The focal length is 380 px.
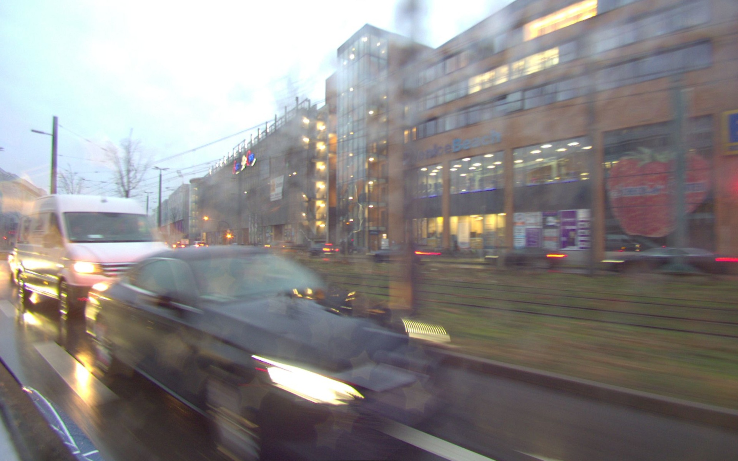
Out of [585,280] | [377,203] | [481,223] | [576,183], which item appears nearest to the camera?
[585,280]

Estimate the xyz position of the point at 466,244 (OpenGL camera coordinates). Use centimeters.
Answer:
(1098, -155, -4083)

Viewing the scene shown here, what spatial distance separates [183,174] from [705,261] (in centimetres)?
3417

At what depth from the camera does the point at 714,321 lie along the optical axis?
7.56m

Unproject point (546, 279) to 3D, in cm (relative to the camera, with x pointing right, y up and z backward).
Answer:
(752, -200, -1571)

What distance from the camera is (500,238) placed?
18021 mm

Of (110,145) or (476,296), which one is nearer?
(476,296)

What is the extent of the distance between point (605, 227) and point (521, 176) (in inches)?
735

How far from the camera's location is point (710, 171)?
27.0 meters

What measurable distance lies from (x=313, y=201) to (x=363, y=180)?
12.7 metres

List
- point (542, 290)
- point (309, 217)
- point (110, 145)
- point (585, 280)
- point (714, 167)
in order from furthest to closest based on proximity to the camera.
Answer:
point (309, 217)
point (714, 167)
point (110, 145)
point (585, 280)
point (542, 290)

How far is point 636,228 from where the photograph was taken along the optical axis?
29863 mm

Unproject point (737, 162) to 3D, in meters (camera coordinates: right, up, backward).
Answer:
(25.24, 4.40, -25.88)

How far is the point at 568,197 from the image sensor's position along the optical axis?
33.4 m

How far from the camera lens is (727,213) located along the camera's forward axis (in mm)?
26175

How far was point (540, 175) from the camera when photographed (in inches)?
1097

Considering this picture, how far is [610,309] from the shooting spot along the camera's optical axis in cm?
887

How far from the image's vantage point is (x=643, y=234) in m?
29.6

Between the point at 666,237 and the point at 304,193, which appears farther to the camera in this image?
the point at 304,193

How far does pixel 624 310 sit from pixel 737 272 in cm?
1133

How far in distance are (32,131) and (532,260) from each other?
33600 mm

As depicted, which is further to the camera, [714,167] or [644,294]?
[714,167]

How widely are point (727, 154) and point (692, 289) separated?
68.7 feet
